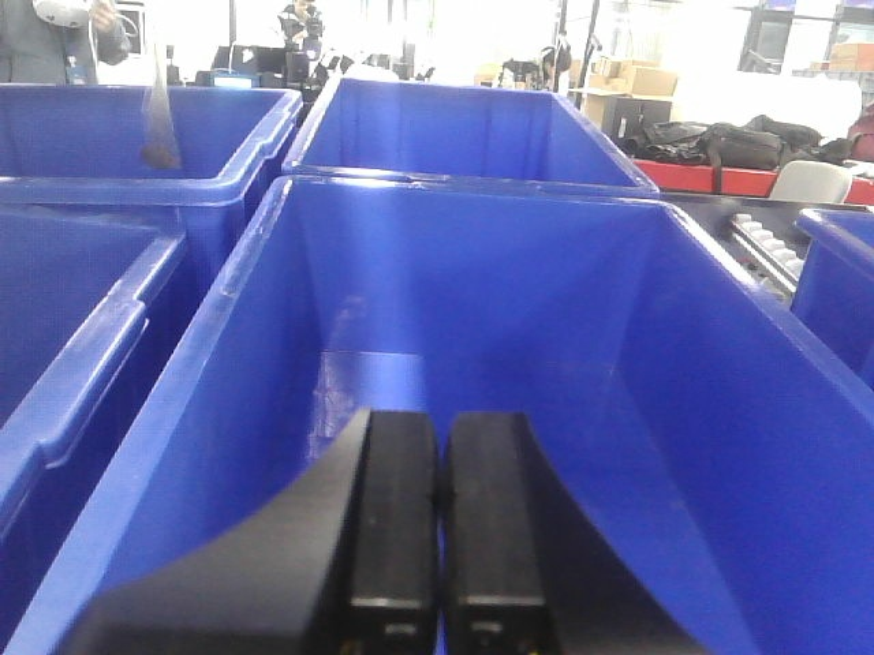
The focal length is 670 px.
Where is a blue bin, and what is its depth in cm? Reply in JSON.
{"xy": [489, 139], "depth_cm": 101.1}
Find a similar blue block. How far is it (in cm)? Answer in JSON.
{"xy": [89, 326], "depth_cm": 34.9}
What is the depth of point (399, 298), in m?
0.62
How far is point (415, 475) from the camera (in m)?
0.10
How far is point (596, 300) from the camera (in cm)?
62.7
